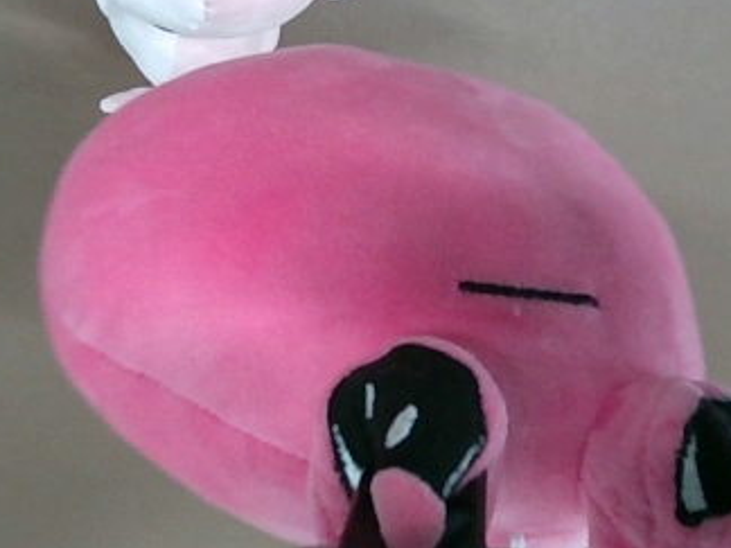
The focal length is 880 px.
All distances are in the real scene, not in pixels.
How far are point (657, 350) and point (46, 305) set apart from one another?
14.0 centimetres

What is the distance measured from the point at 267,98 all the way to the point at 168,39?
24.4 centimetres

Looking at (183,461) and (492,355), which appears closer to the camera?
(492,355)

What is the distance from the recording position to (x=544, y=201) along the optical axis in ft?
0.624

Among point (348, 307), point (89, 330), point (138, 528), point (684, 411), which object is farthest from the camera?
point (138, 528)

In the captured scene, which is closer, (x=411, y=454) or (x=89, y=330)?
(x=411, y=454)

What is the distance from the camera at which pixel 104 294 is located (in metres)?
0.204

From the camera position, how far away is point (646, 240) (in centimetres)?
19.4

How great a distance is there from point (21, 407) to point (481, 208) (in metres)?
0.439

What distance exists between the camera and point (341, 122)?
0.653 feet

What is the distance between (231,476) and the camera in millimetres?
189

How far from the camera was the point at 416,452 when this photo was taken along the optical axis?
5.62 inches

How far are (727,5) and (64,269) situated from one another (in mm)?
514

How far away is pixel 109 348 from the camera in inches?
7.98

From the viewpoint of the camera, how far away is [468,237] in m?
0.185

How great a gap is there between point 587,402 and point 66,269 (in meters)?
0.122

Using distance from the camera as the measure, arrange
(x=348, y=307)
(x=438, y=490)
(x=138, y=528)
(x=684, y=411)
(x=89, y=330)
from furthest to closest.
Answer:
(x=138, y=528)
(x=89, y=330)
(x=348, y=307)
(x=684, y=411)
(x=438, y=490)

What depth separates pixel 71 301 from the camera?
20.9 cm

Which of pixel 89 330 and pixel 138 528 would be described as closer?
pixel 89 330

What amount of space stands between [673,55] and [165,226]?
0.474 metres

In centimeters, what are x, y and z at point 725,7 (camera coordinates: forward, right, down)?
(57.0, 24.9, -18.5)

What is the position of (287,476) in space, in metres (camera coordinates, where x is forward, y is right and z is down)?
(0.182, -0.015, 0.041)

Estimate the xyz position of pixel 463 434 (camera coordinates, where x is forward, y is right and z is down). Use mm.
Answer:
(145, 16, 26)
